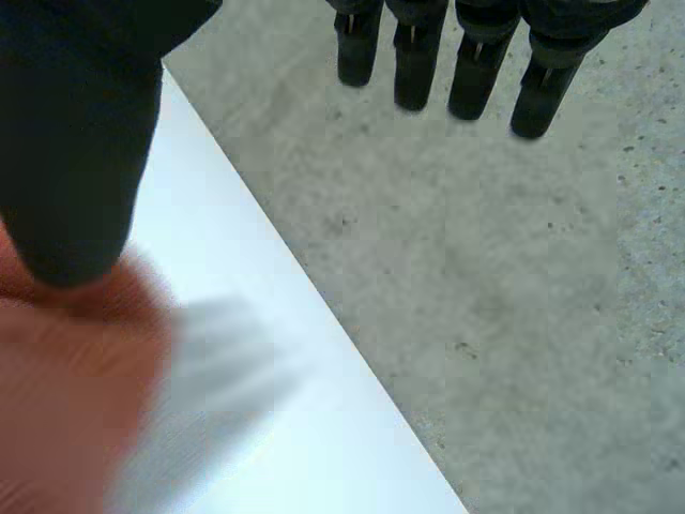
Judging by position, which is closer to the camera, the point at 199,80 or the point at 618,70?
the point at 618,70

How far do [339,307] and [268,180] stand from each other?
19.6 centimetres

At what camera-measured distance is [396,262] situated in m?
0.51

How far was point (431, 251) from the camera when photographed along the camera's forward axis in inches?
19.64

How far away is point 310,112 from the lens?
0.55 meters

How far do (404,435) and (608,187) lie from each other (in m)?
0.34

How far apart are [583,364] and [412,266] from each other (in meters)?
0.21

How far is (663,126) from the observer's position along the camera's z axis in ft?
1.36

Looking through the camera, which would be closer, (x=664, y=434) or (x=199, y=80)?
(x=664, y=434)

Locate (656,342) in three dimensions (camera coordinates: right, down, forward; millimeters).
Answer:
(320, 89, 420)

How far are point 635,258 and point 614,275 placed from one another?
2.5 centimetres

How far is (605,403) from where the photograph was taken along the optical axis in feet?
1.43

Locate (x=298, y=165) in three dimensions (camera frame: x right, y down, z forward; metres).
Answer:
(-0.053, -0.115, 0.554)

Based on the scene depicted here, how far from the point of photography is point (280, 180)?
1.846 feet

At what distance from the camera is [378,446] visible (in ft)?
1.34

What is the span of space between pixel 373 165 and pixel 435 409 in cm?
30.2

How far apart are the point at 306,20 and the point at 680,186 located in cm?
46.5

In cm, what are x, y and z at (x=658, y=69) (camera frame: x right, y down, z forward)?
(31.8, -18.3, 41.5)

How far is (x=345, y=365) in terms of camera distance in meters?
0.47

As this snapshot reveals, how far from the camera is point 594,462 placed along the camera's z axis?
443 millimetres
